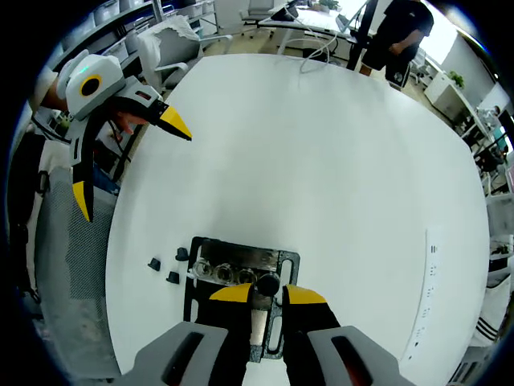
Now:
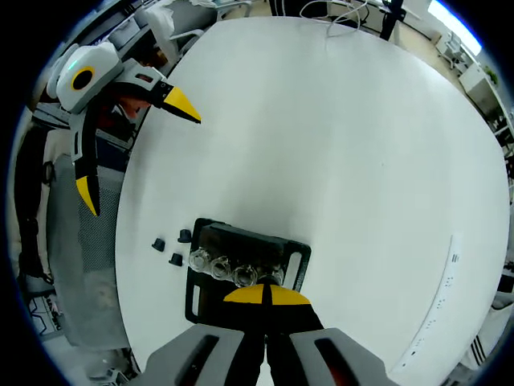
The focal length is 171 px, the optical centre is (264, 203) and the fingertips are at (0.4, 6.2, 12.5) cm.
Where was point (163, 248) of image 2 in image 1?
[159, 267]
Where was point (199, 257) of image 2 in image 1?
[201, 264]
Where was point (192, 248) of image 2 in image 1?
[190, 265]
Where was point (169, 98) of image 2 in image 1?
[165, 115]
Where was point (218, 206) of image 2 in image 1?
[209, 224]
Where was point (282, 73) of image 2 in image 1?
[260, 104]
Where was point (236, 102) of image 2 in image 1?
[221, 127]
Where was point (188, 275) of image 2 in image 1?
[186, 292]
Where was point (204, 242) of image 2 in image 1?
[204, 253]
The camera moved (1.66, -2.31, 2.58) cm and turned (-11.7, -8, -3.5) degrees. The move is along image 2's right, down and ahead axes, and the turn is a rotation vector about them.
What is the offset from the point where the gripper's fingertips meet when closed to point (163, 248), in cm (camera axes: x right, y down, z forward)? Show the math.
Match in image 1: (159, 267)
Lens distortion: too large to triangulate
Estimated depth ≈ 19.6 cm
Right of the camera ≈ -13.7 cm
Down from the camera ≈ 6.1 cm
Offset = (right, down, depth) − fingertips = (-13.7, 6.1, 19.6) − (0.4, 6.2, 12.5) = (-14.1, -0.1, 7.1) cm
Is that point where the fingertips would close? no
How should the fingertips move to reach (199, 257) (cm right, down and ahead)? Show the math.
Match in image 1: (201, 264)
Lens distortion: small
Corrected for the turn = (201, 264) rotated by (11.7, 8, 3.5) degrees = (227, 222)
Disparity in y = 222 − 257 = -35 px
Pixels from centre = 222 − 203 = 19 px
Depth = (focal length × move down − pixels from centre × move ahead) / disparity = (171 × (-2.31) − 19 × 2.58) / (-35) = (-395.01 − 49.02) / (-35) = -444.03 / (-35) = 12.7 cm
Right of the camera ≈ -5.3 cm
Down from the camera ≈ 4.4 cm
Offset = (right, down, depth) − fingertips = (-5.3, 4.4, 12.7) − (0.4, 6.2, 12.5) = (-5.7, -1.8, 0.2) cm
Is that point where the fingertips would close? no
